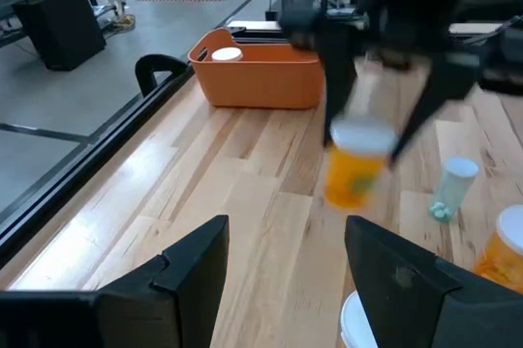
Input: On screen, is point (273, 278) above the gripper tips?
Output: No.
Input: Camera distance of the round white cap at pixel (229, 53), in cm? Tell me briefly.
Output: About 46.9 centimeters.
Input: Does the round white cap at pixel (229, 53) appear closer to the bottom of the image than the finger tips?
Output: No.
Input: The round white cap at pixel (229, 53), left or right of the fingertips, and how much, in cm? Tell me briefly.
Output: Should be 6.5 centimeters left.
